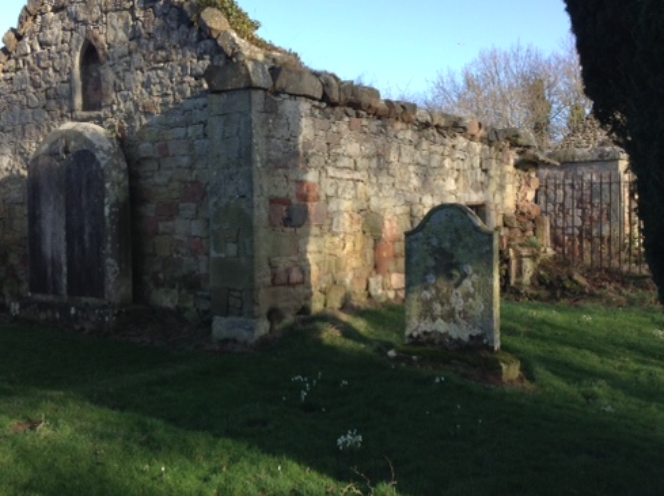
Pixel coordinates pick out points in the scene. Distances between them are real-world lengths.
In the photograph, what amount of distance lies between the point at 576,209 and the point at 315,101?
24.6ft

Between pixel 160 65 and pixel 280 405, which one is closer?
pixel 280 405

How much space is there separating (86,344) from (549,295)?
7.36 meters

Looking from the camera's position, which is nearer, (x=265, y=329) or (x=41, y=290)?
(x=265, y=329)

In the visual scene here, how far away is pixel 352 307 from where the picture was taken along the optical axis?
9193 mm

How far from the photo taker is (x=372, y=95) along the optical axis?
9.46 meters

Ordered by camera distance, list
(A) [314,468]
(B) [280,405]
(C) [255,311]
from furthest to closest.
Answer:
(C) [255,311] → (B) [280,405] → (A) [314,468]

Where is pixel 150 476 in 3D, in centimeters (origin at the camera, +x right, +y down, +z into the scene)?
(-108, 135, 432)

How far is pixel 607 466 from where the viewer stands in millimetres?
4759

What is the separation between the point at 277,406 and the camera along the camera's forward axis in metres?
5.88

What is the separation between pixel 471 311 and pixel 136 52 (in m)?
5.33

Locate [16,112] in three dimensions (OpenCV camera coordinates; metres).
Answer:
(-4.81, -2.07, 10.86)

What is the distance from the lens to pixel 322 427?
5.43 meters

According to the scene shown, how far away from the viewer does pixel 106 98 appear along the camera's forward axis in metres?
9.54

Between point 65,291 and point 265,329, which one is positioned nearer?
point 265,329

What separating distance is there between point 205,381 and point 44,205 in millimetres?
4514

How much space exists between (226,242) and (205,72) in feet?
6.17

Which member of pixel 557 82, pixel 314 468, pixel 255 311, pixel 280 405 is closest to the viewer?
pixel 314 468

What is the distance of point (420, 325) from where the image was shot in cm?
732

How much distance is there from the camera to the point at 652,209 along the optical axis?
440 centimetres

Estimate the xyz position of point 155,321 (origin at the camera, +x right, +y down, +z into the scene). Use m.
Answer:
(-2.18, 0.91, 8.95)

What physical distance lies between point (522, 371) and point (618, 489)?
2.71m

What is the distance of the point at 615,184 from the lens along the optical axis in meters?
13.9
